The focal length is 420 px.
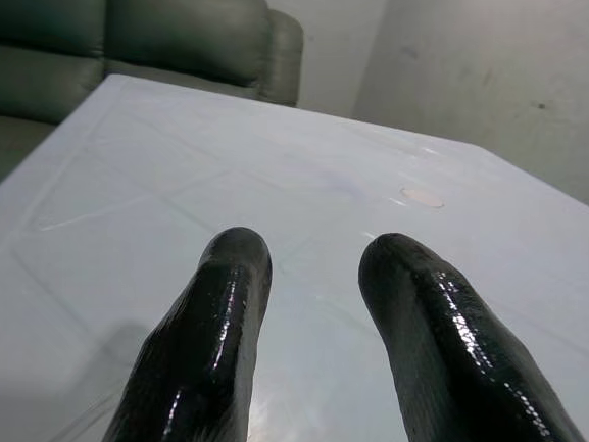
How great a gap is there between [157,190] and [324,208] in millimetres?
142

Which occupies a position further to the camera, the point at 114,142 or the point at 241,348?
the point at 114,142

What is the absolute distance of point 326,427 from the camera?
167 mm

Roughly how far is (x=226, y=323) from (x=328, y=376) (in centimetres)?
14.2

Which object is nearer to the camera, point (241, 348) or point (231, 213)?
point (241, 348)

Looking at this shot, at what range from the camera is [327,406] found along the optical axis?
0.176m

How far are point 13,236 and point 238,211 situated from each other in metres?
0.147

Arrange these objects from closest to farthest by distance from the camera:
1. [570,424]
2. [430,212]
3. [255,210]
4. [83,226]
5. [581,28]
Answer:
[570,424]
[83,226]
[255,210]
[430,212]
[581,28]

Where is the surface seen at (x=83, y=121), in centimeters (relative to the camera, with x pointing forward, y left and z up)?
(42.7, 22.0, 10.3)

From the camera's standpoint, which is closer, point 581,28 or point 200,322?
point 200,322

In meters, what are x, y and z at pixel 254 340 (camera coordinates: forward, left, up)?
(0.076, 0.007, -0.022)

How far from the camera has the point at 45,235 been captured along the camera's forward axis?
233mm

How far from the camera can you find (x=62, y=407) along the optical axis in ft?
0.478

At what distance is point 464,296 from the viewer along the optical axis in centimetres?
7.1

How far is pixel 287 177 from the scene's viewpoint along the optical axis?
42.0 cm

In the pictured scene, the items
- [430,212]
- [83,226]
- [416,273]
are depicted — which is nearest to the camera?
[416,273]

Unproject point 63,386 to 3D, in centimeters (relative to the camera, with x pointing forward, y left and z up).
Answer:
(15.3, 8.6, -6.1)

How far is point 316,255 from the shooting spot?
287 millimetres

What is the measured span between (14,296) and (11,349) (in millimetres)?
34

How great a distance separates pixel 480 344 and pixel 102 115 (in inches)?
19.17

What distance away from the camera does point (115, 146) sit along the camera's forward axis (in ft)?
1.263

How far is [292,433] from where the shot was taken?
6.33 inches

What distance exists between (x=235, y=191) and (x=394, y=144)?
17.21 inches
